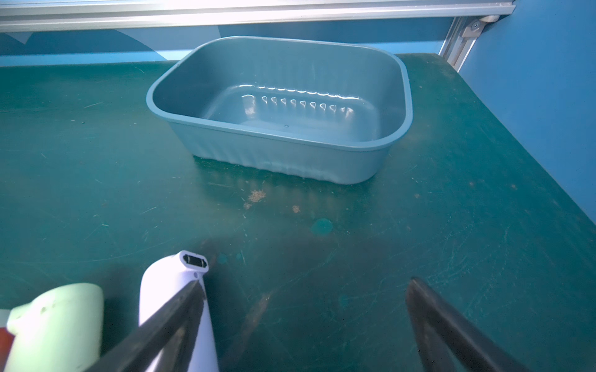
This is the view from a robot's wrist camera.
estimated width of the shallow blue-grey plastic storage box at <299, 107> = 15.9 cm
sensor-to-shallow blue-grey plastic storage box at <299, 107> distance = 29.5 cm
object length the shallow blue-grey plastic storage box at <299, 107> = 23.9 cm
